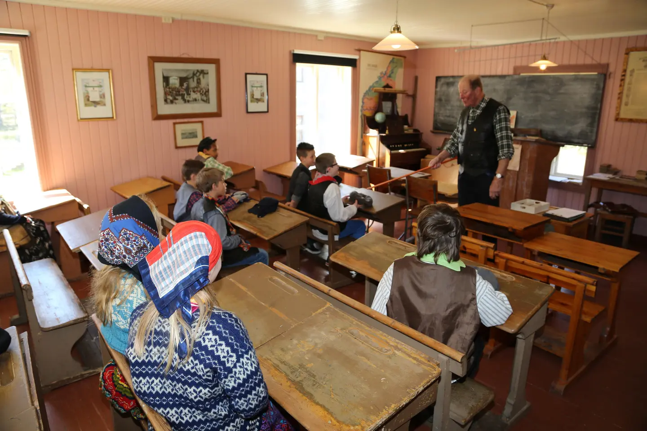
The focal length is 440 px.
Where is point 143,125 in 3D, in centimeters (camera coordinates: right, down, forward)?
(-210, -104, 510)

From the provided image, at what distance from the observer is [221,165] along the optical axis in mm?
4980

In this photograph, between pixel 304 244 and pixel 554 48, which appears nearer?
pixel 304 244

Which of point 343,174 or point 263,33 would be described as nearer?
point 263,33

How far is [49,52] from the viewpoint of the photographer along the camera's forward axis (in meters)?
4.31

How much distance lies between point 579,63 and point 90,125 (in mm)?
6264

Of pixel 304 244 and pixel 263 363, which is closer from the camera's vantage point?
pixel 263 363

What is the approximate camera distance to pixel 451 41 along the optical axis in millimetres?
7215

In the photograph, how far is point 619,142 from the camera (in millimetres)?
5797

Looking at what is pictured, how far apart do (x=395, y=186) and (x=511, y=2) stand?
2186mm

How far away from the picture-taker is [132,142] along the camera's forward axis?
505 centimetres

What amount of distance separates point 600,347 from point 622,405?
20.9 inches

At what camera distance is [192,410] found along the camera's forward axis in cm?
125

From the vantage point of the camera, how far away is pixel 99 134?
4805 mm

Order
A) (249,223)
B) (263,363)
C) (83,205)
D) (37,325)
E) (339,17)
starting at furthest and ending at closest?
1. (339,17)
2. (83,205)
3. (249,223)
4. (37,325)
5. (263,363)

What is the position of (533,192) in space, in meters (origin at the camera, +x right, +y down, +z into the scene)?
(2.64, -0.28, 5.50)

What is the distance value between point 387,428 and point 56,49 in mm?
4744

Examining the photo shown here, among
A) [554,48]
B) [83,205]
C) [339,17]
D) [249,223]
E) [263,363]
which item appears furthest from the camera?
[554,48]

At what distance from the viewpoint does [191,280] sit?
114 cm

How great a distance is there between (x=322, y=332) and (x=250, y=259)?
5.77 ft

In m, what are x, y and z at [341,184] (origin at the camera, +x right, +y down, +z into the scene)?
(0.19, -0.33, 4.69)

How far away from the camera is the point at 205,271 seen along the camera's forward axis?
1.16m

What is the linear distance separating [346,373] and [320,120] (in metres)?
6.03
